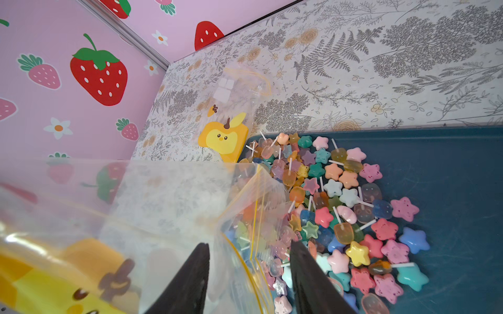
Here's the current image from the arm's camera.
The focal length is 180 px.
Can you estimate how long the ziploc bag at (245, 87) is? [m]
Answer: 0.219 meters
